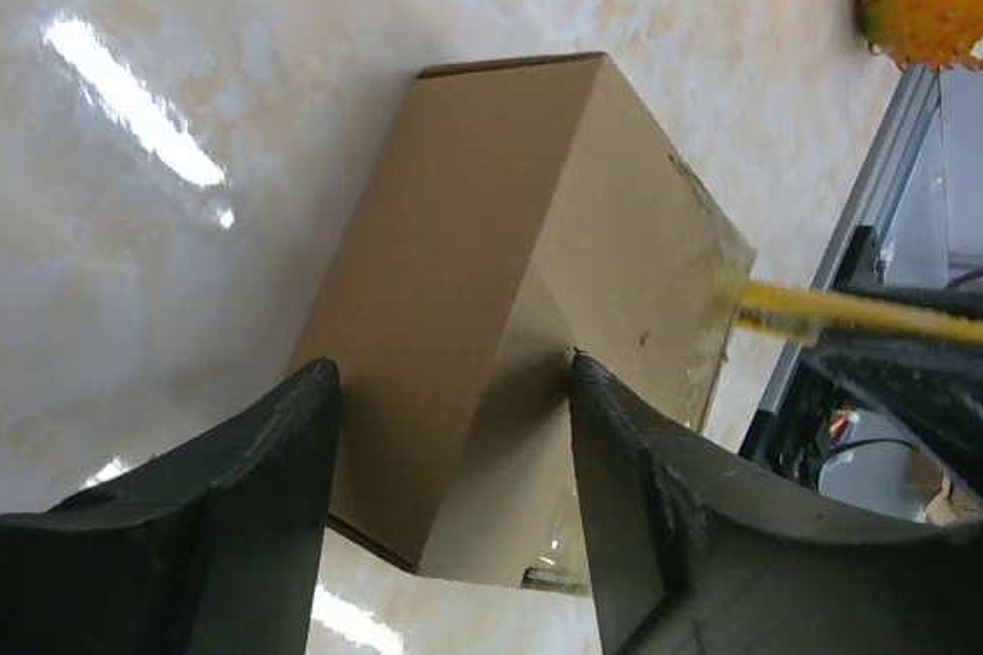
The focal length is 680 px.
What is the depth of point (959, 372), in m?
0.18
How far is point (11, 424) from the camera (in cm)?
12.7
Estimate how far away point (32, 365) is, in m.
0.13
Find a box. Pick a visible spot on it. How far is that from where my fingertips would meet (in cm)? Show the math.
Where the fingertips would meet: pixel (452, 375), depth ≈ 14.9 cm
Box: pixel (534, 224), depth ≈ 13.7 cm
Forward = object depth − fingertip depth = 13.7 − 14.9 = -1.2 cm
Right of the fingertips ≈ 1.6 cm
Down from the fingertips ≈ -3.2 cm
Total distance = √(forward² + right² + down²) = √((-1.2)² + 1.6² + (-3.2)²) = 3.8 cm
